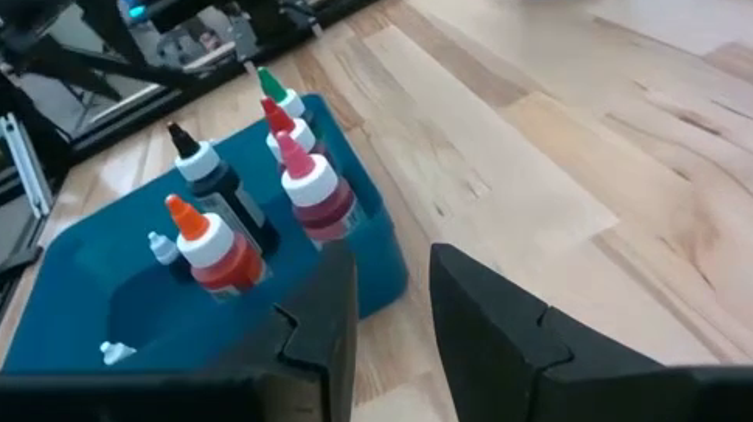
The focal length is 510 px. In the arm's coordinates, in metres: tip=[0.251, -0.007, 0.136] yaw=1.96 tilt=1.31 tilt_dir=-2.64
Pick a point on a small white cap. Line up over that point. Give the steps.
Small white cap: at (309, 188)
Where the gripper would land: below the picture
Gap right in the picture: about -0.054 m
Gap up in the picture: about 0.123 m
Picture right, in the arm's axes = (cos(yaw), sin(yaw)) = (cos(1.96), sin(1.96)) = (-0.379, 0.925)
Picture up, in the arm's axes = (-sin(yaw), cos(yaw)) = (-0.925, -0.379)
Move = gap right * picture right + gap up * picture up = -0.054 * (-0.379, 0.925) + 0.123 * (-0.925, -0.379) = (-0.093, -0.097) m
New position = tip + move = (0.251, -0.007) + (-0.093, -0.097) = (0.158, -0.104) m
Length of the move = sqrt((-0.093)^2 + (-0.097)^2) = 0.134 m
Already lined up (within 0.02 m)? 0.134 >= 0.02, so no
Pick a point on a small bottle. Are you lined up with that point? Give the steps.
Small bottle: at (210, 174)
Where the gripper would land: below the picture
Gap right in the picture: about -0.139 m
Gap up in the picture: about 0.195 m
Picture right, in the arm's axes = (cos(yaw), sin(yaw)) = (cos(1.96), sin(1.96)) = (-0.379, 0.925)
Picture up, in the arm's axes = (-sin(yaw), cos(yaw)) = (-0.925, -0.379)
Move = gap right * picture right + gap up * picture up = -0.139 * (-0.379, 0.925) + 0.195 * (-0.925, -0.379) = (-0.128, -0.202) m
New position = tip + move = (0.251, -0.007) + (-0.128, -0.202) = (0.123, -0.209) m
Length of the move = sqrt((-0.128)^2 + (-0.202)^2) = 0.239 m
Lined up (within 0.02 m)? 0.239 >= 0.02, so no
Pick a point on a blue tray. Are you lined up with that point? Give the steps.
Blue tray: at (111, 297)
Where the gripper would land: below the picture
Gap right in the picture: about -0.287 m
Gap up in the picture: about 0.200 m
Picture right, in the arm's axes = (cos(yaw), sin(yaw)) = (cos(1.96), sin(1.96)) = (-0.379, 0.925)
Picture up, in the arm's axes = (-sin(yaw), cos(yaw)) = (-0.925, -0.379)
Move = gap right * picture right + gap up * picture up = -0.287 * (-0.379, 0.925) + 0.200 * (-0.925, -0.379) = (-0.076, -0.341) m
New position = tip + move = (0.251, -0.007) + (-0.076, -0.341) = (0.175, -0.348) m
Length of the move = sqrt((-0.076)^2 + (-0.341)^2) = 0.349 m
Lined up (within 0.02 m)? 0.349 >= 0.02, so no
